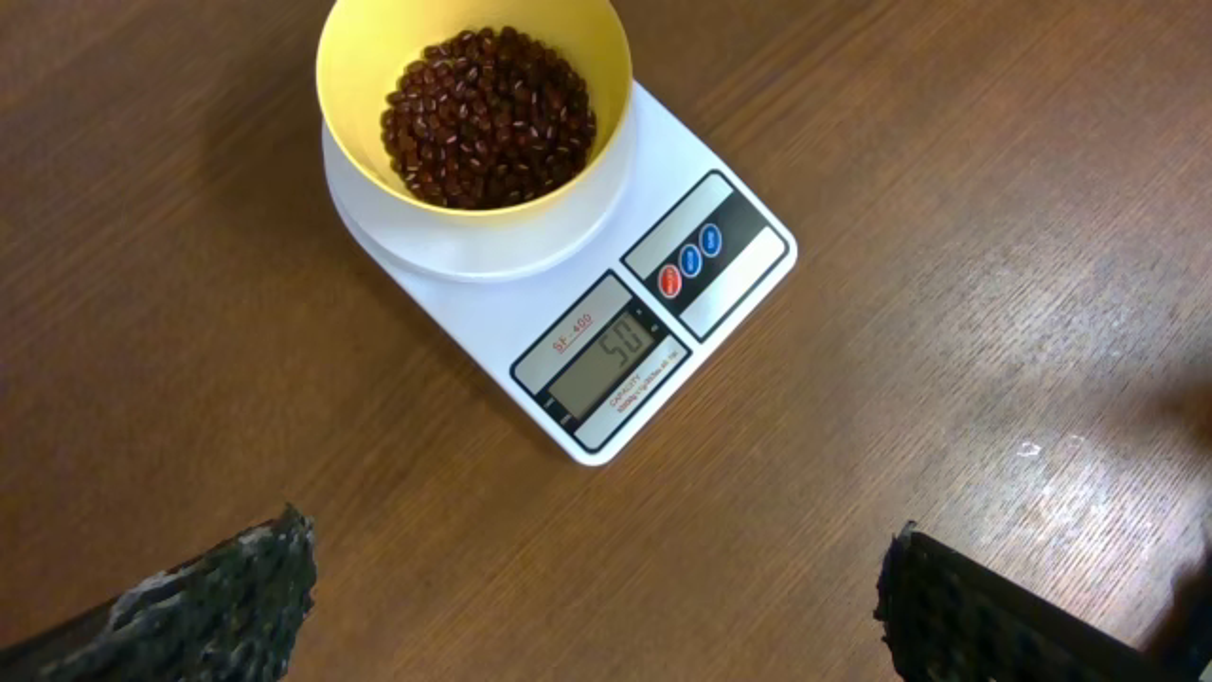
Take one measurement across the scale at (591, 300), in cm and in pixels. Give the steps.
Physical size ~ 15.1 cm
Opposite edges: (439, 323), (658, 103)
Size in the image = sqrt((658 - 439)**2 + (323 - 103)**2) = 310 px
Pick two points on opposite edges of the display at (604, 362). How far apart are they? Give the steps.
Physical size ~ 5.2 cm
Opposite edges: (562, 405), (641, 326)
Size in the image = sqrt((641 - 562)**2 + (405 - 326)**2) = 112 px
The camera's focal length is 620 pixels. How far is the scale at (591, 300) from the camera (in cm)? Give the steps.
Depth = focal length * physical size / size in the image = 620 * 15.1 / 310 = 30.2 cm
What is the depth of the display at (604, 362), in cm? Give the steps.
Depth = focal length * physical size / size in the image = 620 * 5.2 / 112 = 28.8 cm
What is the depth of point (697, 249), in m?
0.296
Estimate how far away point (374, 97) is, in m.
0.265
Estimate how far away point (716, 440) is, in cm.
30.1
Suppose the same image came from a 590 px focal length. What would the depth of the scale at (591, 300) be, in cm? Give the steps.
Depth = focal length * physical size / size in the image = 590 * 15.1 / 310 = 28.7 cm
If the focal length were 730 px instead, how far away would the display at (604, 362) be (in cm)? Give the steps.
Depth = focal length * physical size / size in the image = 730 * 5.2 / 112 = 33.9 cm
